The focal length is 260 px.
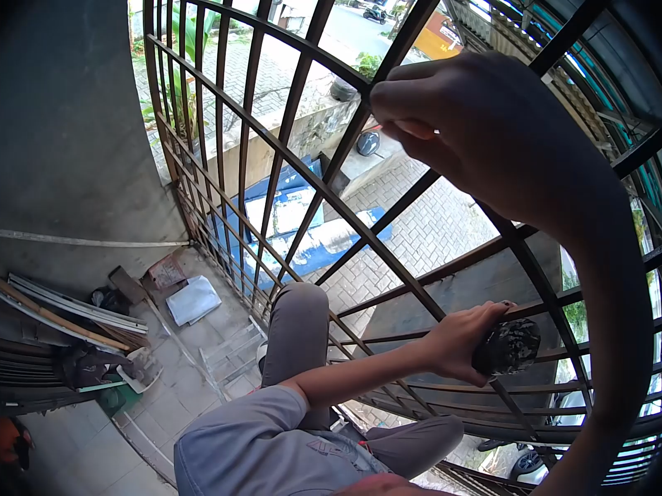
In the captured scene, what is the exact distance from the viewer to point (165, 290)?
1620 millimetres

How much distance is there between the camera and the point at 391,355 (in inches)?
14.55

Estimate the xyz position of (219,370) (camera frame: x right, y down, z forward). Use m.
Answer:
(-0.827, 0.909, 1.603)

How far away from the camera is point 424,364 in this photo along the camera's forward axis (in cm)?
34.1

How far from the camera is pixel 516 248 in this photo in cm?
21.9

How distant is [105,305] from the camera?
1.143 meters

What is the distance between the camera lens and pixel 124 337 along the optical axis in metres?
1.196

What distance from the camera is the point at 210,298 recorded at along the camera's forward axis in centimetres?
168.8

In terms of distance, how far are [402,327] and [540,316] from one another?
1.488 meters

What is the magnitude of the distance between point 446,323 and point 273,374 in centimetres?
36.8

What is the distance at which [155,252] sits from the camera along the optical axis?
1.540 m

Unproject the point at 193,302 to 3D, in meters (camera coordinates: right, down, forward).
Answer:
(-1.018, 0.400, 1.662)

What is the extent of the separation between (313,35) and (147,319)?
1.898 m

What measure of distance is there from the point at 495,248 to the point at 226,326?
1.878 metres

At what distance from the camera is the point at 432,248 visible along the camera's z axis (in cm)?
305.4

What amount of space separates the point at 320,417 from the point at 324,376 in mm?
189

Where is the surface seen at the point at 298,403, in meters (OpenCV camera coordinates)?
(-0.053, 0.255, 0.360)
